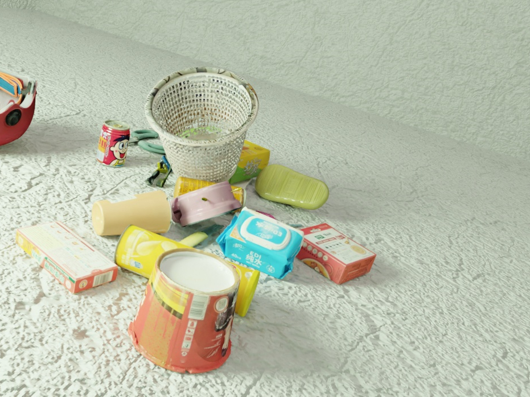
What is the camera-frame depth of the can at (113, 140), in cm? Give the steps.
Edges: (118, 120), (108, 165)
Physical span parallel to the image plane ≈ 10.6 cm
Span in pixels = √((118 - 108)² + (165 - 120)²) = 46 px
Focal length ≈ 520 px
Distance = focal length × physical span / span in pixels = 520 × 10.6 / 46 = 119.8 cm
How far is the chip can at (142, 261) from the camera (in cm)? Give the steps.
Edges: (118, 240), (253, 295)
Physical span parallel to the image plane ≈ 21.9 cm
Span in pixels = √((253 - 118)² + (295 - 240)²) = 146 px
Distance = focal length × physical span / span in pixels = 520 × 21.9 / 146 = 78.0 cm
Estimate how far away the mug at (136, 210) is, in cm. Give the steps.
Edges: (91, 215), (171, 211)
Physical span parallel to the image plane ≈ 13.9 cm
Span in pixels = √((171 - 91)² + (215 - 211)²) = 80 px
Distance = focal length × physical span / span in pixels = 520 × 13.9 / 80 = 90.3 cm
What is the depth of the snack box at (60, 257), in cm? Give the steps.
Edges: (26, 227), (102, 284)
Physical span parallel to the image plane ≈ 14.2 cm
Span in pixels = √((102 - 26)² + (284 - 227)²) = 95 px
Distance = focal length × physical span / span in pixels = 520 × 14.2 / 95 = 77.7 cm
